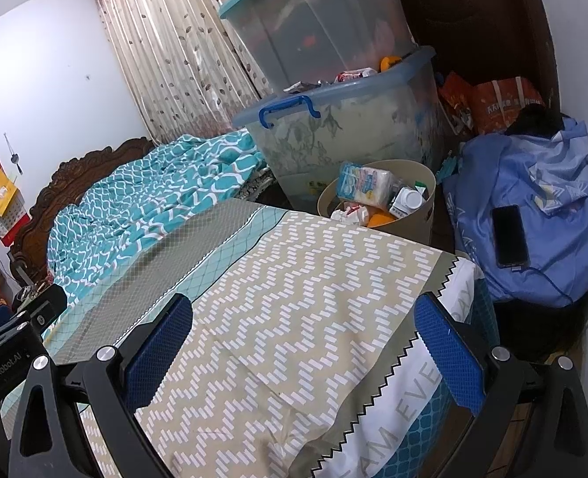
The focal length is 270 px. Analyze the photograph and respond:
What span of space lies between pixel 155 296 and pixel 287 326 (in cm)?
30.5

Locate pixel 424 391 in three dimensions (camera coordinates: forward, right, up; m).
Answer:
(0.178, 0.105, -0.127)

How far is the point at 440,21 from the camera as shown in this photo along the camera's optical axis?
0.765m

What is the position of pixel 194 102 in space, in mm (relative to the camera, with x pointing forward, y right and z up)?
(1704, -736, 981)

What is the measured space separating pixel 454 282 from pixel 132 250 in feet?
2.545

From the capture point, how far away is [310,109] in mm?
492

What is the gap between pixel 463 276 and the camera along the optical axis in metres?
0.242

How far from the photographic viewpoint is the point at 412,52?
0.621 m

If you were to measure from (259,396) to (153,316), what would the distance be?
27.4 cm

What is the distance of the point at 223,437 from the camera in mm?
201

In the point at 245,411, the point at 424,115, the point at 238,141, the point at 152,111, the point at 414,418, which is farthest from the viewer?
the point at 152,111

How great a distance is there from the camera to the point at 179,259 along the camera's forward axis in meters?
0.546

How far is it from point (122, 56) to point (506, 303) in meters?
3.200

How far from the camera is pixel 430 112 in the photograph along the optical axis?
641mm

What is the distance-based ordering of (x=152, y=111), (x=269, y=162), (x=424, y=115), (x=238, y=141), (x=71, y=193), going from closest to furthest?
(x=424, y=115)
(x=269, y=162)
(x=238, y=141)
(x=71, y=193)
(x=152, y=111)

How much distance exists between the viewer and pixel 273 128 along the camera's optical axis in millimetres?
631

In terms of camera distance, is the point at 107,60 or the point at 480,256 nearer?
the point at 480,256

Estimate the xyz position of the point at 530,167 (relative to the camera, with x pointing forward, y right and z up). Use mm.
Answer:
(473, 602, 172)

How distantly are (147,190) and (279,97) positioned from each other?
1.261m

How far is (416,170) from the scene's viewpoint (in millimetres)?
480

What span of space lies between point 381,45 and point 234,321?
0.616m

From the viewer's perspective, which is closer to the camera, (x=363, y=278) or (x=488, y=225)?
(x=363, y=278)

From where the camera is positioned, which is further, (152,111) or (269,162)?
(152,111)
